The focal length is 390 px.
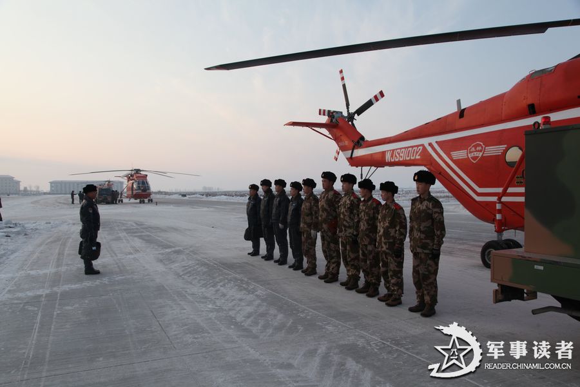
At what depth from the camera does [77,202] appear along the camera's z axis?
52.9 m

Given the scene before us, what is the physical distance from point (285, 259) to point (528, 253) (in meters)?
5.53

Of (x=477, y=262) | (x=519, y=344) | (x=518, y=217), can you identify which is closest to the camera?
(x=519, y=344)

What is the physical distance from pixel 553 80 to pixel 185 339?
6.51 m

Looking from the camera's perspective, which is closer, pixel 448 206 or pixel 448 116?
pixel 448 116

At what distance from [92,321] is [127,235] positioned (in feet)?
29.8

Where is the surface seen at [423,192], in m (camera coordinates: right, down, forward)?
(1.68, -0.01, 4.93)

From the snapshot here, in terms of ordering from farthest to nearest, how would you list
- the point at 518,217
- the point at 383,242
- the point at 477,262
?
the point at 477,262
the point at 518,217
the point at 383,242

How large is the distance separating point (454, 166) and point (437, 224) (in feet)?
12.7

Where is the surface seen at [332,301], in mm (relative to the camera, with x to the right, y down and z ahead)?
(585, 1497, 5402)

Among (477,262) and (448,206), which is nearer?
(477,262)

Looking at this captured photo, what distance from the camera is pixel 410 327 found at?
4.31 m

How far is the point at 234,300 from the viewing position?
543 centimetres

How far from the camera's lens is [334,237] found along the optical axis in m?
6.69

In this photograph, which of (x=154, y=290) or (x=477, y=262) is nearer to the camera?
(x=154, y=290)

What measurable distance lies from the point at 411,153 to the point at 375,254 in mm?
4445

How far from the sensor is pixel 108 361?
3.54 metres

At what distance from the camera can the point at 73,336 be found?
418cm

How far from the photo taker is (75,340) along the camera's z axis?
406 centimetres

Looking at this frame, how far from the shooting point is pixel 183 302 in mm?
5348

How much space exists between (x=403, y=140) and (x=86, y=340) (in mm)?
8048

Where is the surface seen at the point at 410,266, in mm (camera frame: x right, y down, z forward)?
(2482, 1489, 8000)

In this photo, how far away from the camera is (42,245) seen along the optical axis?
434 inches
